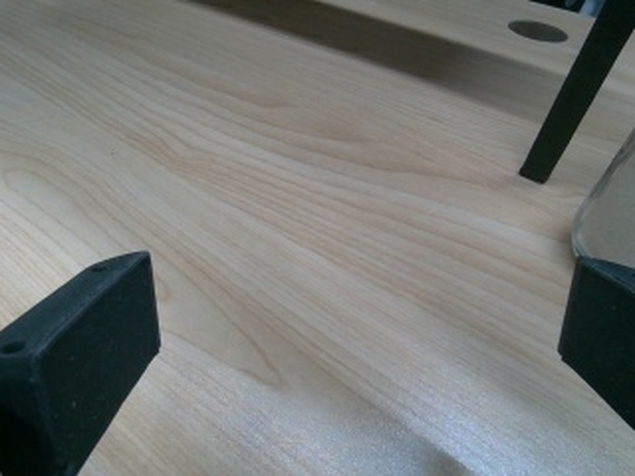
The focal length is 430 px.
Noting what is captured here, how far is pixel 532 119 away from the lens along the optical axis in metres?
0.164

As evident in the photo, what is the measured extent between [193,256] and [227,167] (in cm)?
3.7

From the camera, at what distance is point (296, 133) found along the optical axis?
0.146 m

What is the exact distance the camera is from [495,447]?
0.078m

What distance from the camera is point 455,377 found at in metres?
0.087

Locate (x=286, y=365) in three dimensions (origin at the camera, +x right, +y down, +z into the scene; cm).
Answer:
(-0.6, 2.6, 8.6)

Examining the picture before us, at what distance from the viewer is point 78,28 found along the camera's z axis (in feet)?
0.635

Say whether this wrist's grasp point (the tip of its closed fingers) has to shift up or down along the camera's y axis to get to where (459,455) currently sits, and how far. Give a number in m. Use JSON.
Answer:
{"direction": "down", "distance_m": 0.032}

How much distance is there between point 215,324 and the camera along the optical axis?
3.60 inches

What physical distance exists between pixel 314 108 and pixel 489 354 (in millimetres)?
106

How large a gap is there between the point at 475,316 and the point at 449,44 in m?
0.163

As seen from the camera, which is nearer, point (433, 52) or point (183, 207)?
point (183, 207)

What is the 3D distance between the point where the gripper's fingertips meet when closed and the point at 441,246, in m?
0.024

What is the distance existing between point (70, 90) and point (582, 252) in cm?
17.2

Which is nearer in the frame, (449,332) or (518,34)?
(449,332)

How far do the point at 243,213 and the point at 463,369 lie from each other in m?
0.067

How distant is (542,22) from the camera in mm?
244

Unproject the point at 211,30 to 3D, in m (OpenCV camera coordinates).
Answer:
(-0.050, -0.098, 0.203)

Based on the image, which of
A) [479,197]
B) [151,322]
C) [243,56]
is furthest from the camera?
[243,56]

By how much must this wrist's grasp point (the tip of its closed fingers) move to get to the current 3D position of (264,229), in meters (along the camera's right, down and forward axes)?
(-0.023, -0.009, 0.000)

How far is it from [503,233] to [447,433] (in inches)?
2.40

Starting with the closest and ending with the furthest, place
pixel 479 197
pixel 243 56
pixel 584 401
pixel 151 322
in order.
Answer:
pixel 151 322, pixel 584 401, pixel 479 197, pixel 243 56

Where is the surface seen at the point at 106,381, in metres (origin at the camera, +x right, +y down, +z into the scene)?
(-0.025, 0.017, 0.050)

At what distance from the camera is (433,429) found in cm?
7.9

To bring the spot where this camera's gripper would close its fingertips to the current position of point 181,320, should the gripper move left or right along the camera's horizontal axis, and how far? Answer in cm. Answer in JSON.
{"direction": "left", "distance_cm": 3.8}

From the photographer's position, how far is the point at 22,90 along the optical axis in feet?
0.501

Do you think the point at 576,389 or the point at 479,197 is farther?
the point at 479,197
